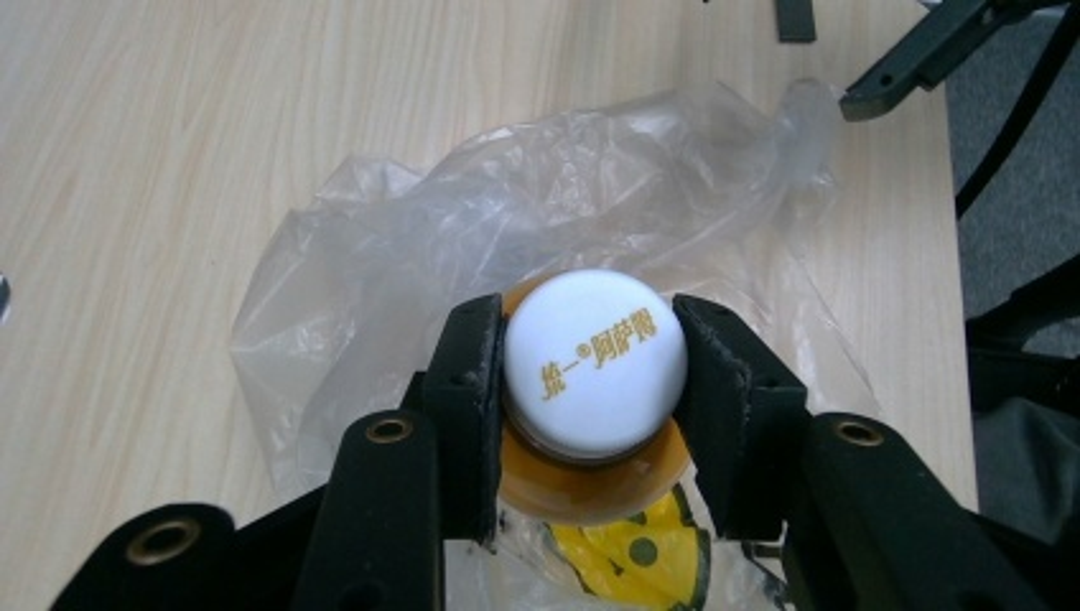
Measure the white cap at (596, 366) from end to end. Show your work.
Physical size ≈ 3.2 cm
Edges: (596, 271), (596, 459)
Size in pixels = 459 - 271 = 188 px
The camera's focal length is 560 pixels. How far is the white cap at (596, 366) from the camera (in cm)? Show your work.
Distance from the camera = focal length × physical size / size in pixels = 560 × 3.2 / 188 = 9.5 cm
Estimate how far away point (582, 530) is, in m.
0.244
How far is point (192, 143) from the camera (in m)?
0.315
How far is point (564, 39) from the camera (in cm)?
32.3
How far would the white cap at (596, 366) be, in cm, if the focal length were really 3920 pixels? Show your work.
Distance from the camera = focal length × physical size / size in pixels = 3920 × 3.2 / 188 = 66.7 cm
